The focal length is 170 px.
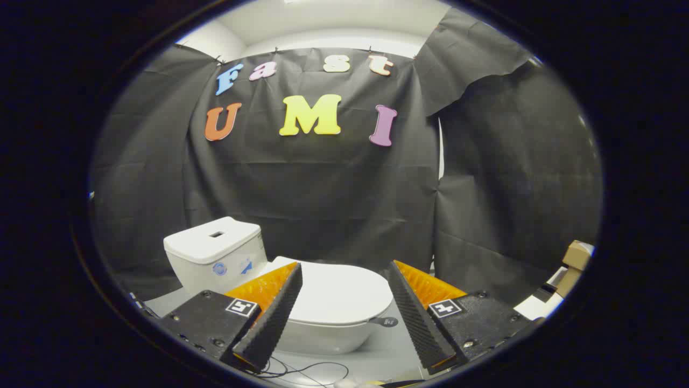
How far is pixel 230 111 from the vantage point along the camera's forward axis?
36.45 inches

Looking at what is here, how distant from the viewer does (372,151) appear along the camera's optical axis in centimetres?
105.9

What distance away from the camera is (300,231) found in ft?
3.76

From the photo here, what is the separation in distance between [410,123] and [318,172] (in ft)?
2.31

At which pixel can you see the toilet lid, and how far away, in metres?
(339, 297), 0.441 metres

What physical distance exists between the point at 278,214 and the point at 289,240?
9.20 inches

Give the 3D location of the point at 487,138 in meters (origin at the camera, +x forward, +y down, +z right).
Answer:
(0.531, -0.293, 0.604)

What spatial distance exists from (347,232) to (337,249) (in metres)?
0.17

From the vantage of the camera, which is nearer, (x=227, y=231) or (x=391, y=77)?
(x=227, y=231)

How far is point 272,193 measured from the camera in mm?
1082

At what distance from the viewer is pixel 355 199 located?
1.12 metres

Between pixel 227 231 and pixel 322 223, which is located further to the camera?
pixel 322 223

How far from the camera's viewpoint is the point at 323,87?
94.4cm

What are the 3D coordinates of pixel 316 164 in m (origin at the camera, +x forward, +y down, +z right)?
(1.056, -0.232, -0.207)

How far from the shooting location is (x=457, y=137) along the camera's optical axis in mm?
760

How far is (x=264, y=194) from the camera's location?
108.2 cm

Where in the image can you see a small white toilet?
(301, 302)

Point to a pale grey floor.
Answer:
(387, 350)

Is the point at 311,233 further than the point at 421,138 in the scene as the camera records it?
Yes

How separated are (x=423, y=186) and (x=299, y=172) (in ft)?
2.63
